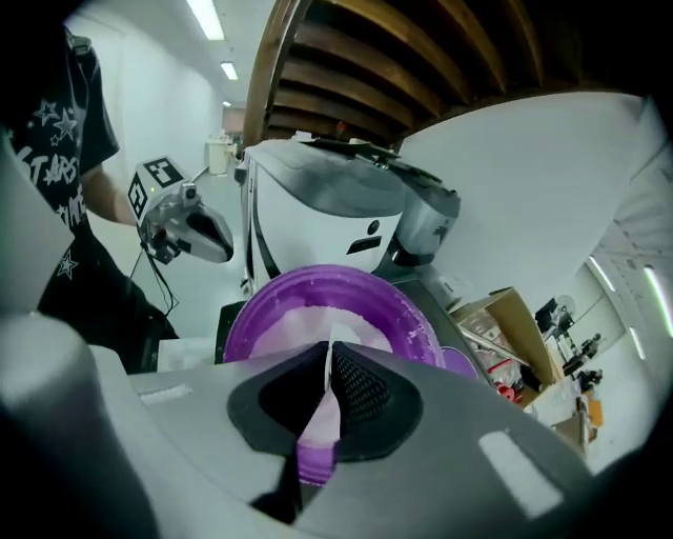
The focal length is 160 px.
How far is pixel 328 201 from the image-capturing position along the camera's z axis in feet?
1.163

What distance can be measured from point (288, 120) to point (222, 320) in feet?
5.135

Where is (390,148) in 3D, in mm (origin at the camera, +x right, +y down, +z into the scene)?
(609, -1238, 1424)

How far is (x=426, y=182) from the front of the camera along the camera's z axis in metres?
0.746

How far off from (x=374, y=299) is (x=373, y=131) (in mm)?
1697

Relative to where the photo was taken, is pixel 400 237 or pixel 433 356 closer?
pixel 433 356

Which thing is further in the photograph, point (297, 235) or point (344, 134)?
point (344, 134)

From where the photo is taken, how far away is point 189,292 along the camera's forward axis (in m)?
1.026

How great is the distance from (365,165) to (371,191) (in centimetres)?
6.9

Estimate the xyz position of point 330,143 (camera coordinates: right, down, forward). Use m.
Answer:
(-0.008, -0.350, 0.394)

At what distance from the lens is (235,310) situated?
252 mm

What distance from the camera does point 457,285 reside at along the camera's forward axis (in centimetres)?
82.3

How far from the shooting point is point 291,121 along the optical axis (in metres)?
1.065

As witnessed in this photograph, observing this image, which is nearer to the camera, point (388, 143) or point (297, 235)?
point (297, 235)

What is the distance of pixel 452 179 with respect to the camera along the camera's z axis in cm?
93.2

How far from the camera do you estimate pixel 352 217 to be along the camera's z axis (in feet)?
1.318

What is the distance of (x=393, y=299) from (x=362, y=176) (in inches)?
12.65
